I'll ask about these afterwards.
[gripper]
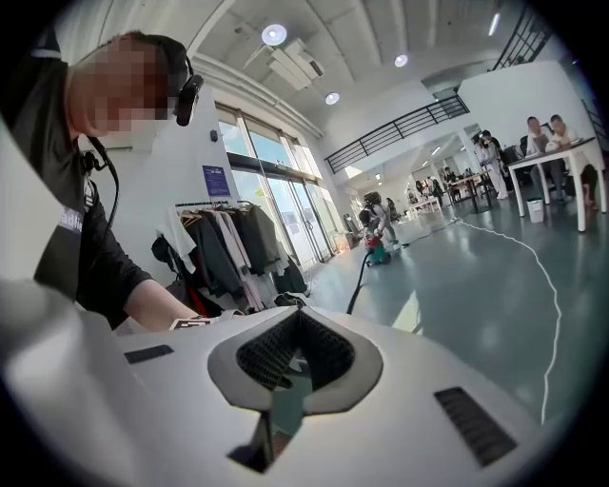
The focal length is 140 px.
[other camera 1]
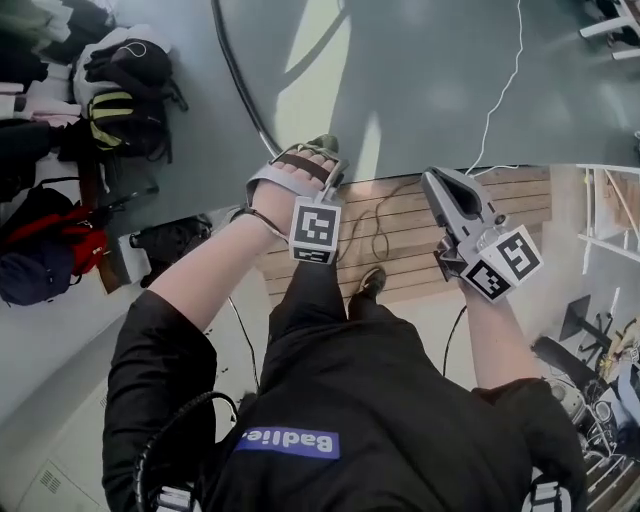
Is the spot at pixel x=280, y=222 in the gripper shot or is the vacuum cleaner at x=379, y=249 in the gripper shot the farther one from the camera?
The spot at pixel x=280, y=222 in the gripper shot is deeper.

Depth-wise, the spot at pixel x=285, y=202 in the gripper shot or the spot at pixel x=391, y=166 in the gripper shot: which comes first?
It's the spot at pixel x=285, y=202 in the gripper shot.

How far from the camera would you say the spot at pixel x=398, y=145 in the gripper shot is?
It's 4.11 metres away.

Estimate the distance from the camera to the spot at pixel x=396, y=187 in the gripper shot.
The camera is 7.75 metres from the spot at pixel x=396, y=187 in the gripper shot.

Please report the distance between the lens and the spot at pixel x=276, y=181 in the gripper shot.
I'd say 3.19 metres.

